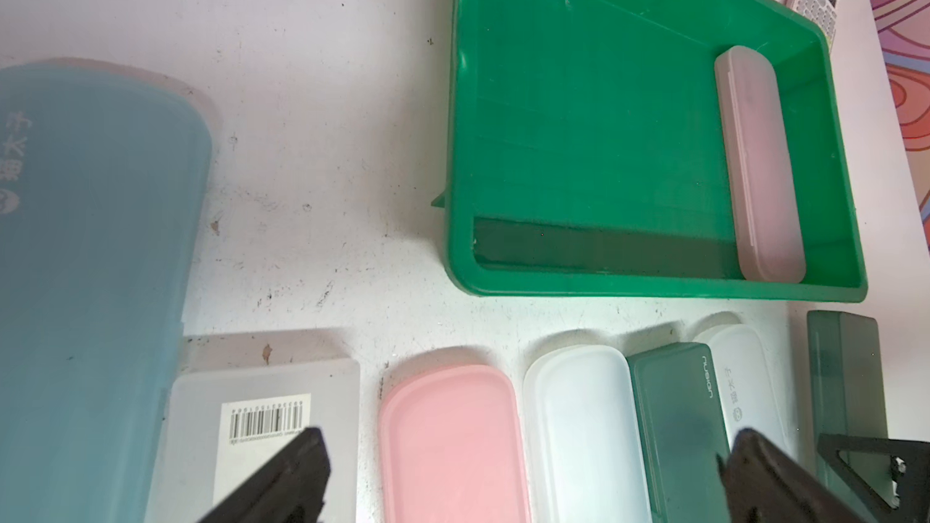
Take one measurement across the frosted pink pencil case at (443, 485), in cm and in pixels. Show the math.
True size ≈ 7.8 cm
Endpoints: (383, 491), (526, 477)
Apparent size = √((526 - 383)² + (491 - 477)²) = 144 px
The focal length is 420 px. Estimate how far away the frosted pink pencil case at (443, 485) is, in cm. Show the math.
Distance from the camera = focal length · true size / apparent size = 420 · 7.8 / 144 = 22.8 cm
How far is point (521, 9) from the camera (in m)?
0.306
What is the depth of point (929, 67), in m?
0.630
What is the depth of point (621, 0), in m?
0.343
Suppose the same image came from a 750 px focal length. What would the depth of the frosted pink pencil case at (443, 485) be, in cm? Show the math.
Distance from the camera = focal length · true size / apparent size = 750 · 7.8 / 144 = 40.6 cm
